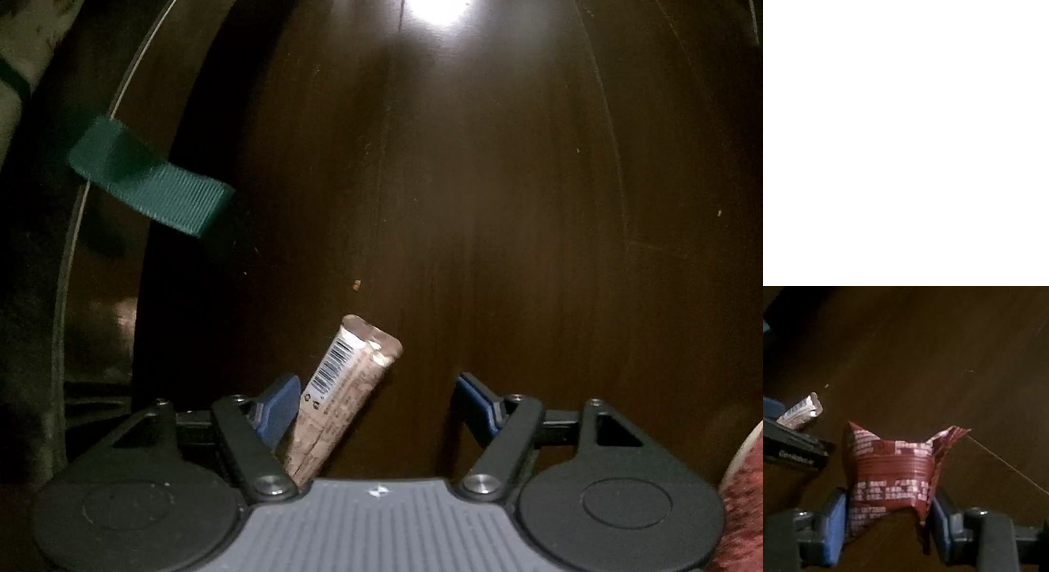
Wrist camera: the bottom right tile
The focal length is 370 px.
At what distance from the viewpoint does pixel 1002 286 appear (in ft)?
1.097

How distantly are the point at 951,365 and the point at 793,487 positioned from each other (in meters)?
0.191

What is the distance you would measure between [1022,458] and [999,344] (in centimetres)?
10.3

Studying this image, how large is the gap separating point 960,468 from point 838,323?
0.659 ft

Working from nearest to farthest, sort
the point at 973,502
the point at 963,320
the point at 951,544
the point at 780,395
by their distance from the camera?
the point at 951,544 < the point at 973,502 < the point at 963,320 < the point at 780,395

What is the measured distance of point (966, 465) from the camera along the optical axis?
30.7cm

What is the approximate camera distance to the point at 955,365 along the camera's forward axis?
0.330 meters

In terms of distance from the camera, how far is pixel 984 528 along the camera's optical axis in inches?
3.60

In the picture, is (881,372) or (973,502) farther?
(881,372)

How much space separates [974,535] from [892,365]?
0.268 meters

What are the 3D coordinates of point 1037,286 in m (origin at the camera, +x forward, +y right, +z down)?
(0.323, 0.126, -0.133)

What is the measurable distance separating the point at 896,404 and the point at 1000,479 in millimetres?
115

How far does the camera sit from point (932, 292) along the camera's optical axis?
1.173 feet

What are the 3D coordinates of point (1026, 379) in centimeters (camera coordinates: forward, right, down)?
(30.7, 10.3, -4.2)

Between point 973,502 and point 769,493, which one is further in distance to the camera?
point 769,493

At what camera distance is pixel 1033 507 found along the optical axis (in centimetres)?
28.0

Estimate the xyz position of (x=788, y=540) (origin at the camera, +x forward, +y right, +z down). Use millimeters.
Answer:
(82, -27, 26)

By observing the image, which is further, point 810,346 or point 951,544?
point 810,346

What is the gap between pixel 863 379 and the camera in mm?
357

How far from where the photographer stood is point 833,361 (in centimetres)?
37.3

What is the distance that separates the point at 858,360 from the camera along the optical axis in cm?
36.4

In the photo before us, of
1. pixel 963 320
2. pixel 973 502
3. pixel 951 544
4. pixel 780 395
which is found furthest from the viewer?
pixel 780 395

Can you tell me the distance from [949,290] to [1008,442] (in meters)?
0.161
